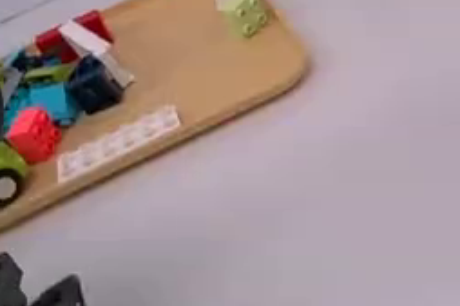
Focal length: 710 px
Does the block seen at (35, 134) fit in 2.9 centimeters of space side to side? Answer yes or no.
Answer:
No.
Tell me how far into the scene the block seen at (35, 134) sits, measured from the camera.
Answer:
0.543 meters.
